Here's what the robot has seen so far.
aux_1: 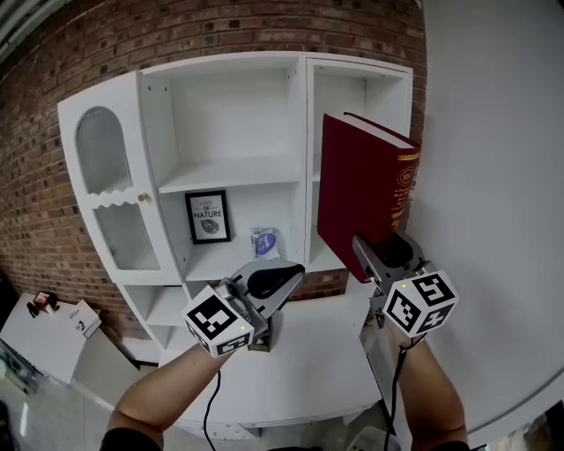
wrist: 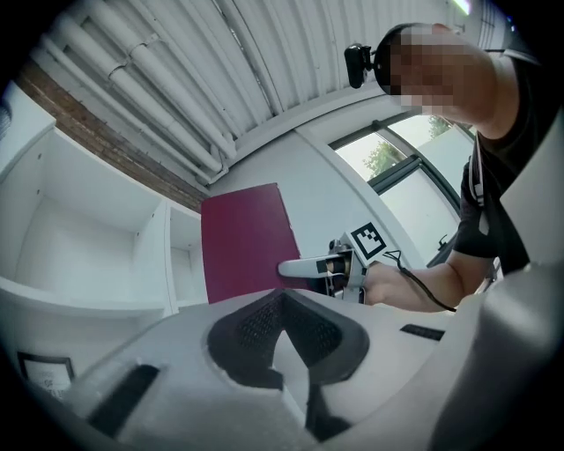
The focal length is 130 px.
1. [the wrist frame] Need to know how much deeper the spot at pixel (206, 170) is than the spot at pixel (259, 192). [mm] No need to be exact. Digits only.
701
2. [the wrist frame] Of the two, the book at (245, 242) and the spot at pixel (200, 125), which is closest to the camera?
book at (245, 242)
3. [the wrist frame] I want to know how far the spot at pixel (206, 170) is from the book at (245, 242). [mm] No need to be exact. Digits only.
1051
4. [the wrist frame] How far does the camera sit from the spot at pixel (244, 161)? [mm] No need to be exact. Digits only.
1228
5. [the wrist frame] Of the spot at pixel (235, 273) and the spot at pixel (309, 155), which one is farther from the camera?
spot at pixel (309, 155)
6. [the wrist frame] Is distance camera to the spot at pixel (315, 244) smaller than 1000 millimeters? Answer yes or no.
Yes.
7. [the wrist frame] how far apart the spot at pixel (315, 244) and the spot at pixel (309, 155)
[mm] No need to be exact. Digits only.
719
